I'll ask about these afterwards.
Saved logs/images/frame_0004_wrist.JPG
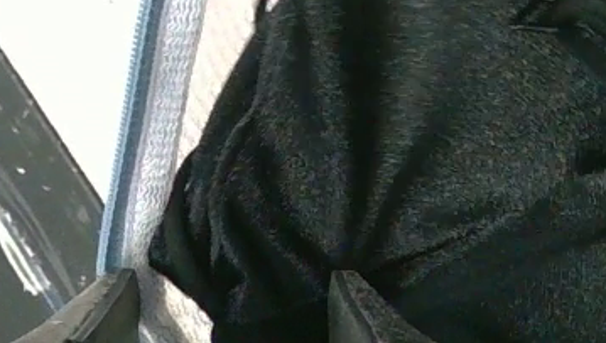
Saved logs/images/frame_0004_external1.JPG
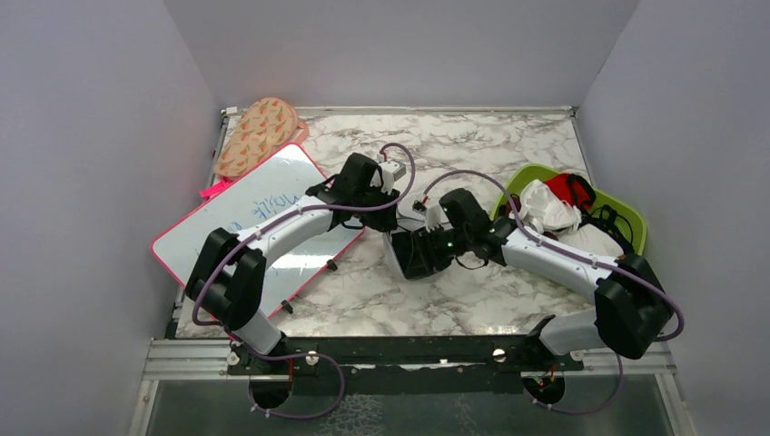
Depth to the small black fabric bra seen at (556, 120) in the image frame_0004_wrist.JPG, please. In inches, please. 5.8
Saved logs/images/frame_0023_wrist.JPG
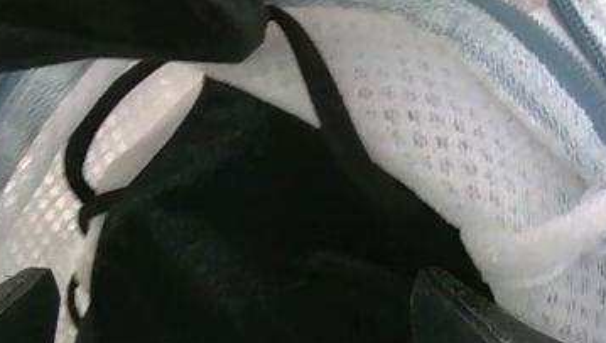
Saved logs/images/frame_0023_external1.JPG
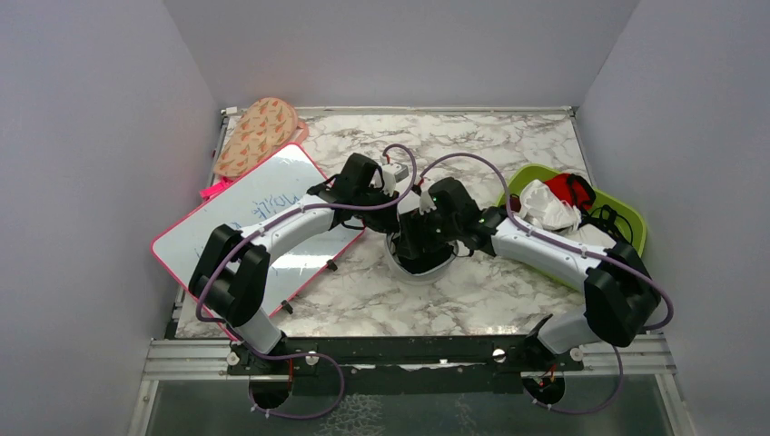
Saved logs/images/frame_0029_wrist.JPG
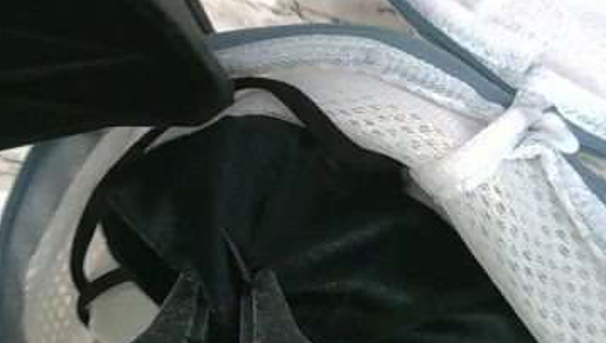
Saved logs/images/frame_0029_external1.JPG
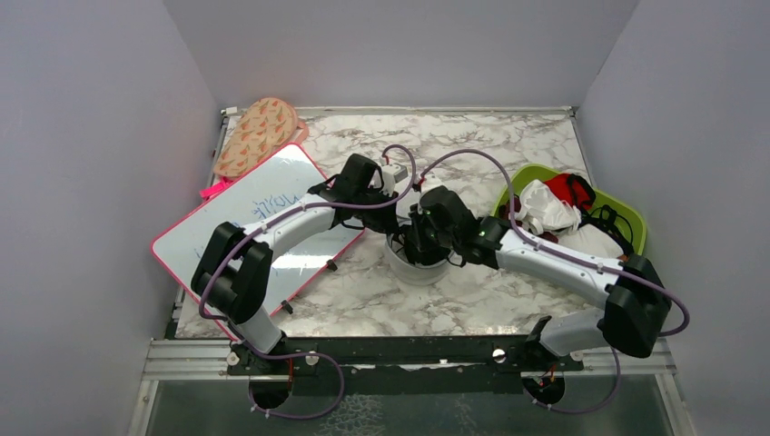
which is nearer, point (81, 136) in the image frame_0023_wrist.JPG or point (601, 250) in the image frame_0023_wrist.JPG point (601, 250) in the image frame_0023_wrist.JPG
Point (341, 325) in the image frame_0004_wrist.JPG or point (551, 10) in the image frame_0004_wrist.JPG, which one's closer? point (341, 325) in the image frame_0004_wrist.JPG
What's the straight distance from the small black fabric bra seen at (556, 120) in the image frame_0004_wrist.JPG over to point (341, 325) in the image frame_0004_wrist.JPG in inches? 2.4
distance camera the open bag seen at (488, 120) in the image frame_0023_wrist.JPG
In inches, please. 4.7
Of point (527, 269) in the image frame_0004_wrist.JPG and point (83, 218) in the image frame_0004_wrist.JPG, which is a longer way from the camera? point (83, 218) in the image frame_0004_wrist.JPG
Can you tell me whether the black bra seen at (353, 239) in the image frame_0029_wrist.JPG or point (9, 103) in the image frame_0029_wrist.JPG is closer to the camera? point (9, 103) in the image frame_0029_wrist.JPG
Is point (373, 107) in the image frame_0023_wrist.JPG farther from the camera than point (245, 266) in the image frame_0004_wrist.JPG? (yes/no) No
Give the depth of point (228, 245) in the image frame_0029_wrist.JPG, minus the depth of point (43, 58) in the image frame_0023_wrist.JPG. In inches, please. 1.3
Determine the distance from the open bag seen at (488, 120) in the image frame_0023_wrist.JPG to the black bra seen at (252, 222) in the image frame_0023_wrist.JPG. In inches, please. 2.1
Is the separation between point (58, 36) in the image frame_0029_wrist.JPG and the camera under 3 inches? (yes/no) No
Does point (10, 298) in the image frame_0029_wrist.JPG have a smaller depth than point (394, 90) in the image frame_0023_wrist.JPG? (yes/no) No
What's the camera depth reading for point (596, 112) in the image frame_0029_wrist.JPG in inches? 7.1
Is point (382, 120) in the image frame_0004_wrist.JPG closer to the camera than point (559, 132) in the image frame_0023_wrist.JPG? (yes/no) No
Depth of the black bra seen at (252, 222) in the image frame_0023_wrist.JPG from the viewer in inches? 5.9
